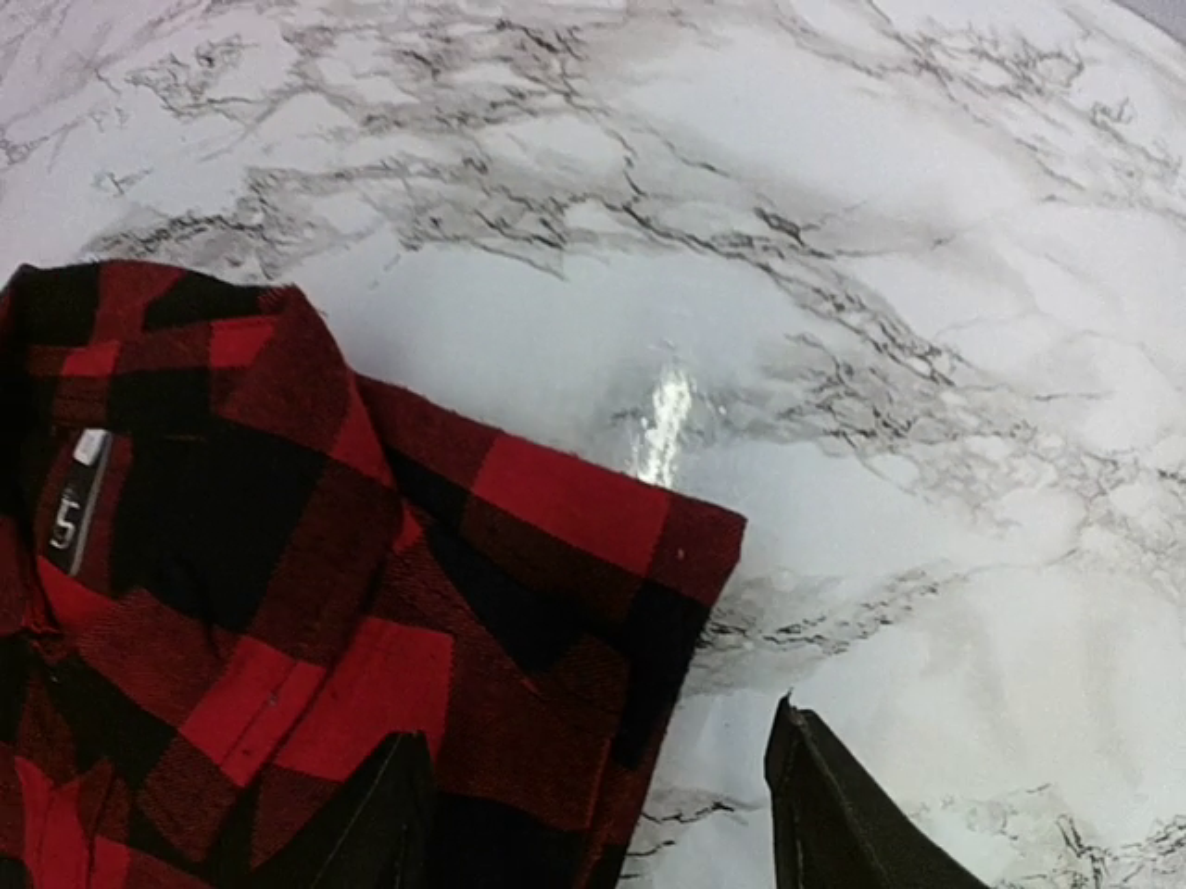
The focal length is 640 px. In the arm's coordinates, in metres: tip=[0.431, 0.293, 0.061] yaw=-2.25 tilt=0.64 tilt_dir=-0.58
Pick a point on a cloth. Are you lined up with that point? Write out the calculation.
Cloth: at (273, 563)
Spot straight below the gripper: (595, 716)
Gap right in the picture ≈ -0.060 m
Gap up in the picture ≈ 0.031 m
Picture right, in the arm's axes = (cos(yaw), sin(yaw)) = (cos(-2.25), sin(-2.25)) = (-0.628, -0.778)
Picture up, in the arm's axes = (-sin(yaw), cos(yaw)) = (0.778, -0.628)
Move = gap right × picture right + gap up × picture up = -0.060 × (-0.628, -0.778) + 0.031 × (0.778, -0.628) = (0.062, 0.027) m
New position = tip + move = (0.431, 0.293) + (0.062, 0.027) = (0.493, 0.320) m
Distance to move = √(0.062² + 0.027²) = 0.068 m
Lined up (within 0.02 m)? 0.068 ≥ 0.02, so no
